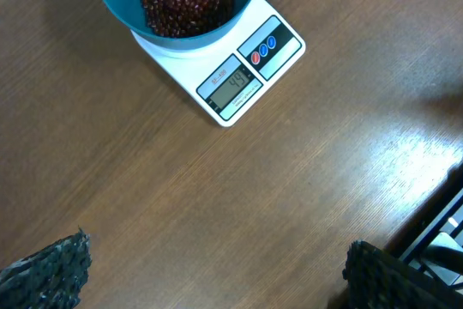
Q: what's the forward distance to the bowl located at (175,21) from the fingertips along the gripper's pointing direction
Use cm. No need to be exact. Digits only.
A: 29
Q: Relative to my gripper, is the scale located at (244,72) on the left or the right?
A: right
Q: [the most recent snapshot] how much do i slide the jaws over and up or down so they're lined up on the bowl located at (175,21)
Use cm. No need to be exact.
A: left 6 and up 7
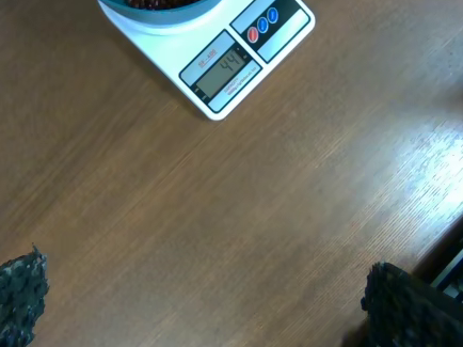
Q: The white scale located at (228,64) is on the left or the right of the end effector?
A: right
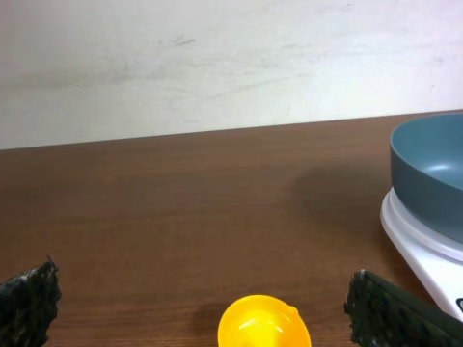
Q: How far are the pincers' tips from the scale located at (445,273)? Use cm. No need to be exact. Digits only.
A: 26
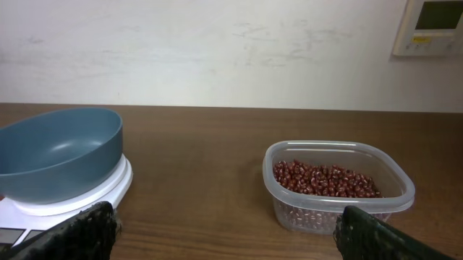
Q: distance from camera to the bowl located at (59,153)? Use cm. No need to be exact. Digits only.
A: 37
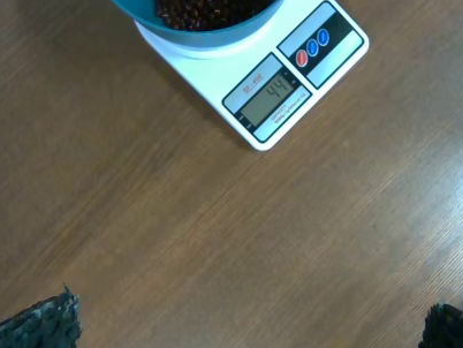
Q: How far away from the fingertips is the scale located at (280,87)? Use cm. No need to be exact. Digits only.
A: 29
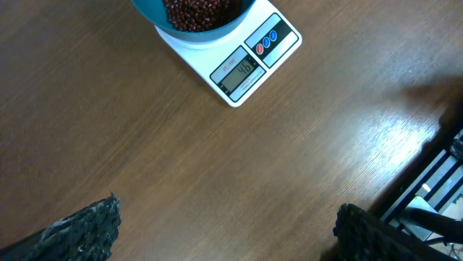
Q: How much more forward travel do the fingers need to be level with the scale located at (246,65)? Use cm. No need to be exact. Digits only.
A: 29
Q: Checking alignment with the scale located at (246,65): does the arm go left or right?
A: right
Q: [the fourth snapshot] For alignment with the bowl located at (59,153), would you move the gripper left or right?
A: left
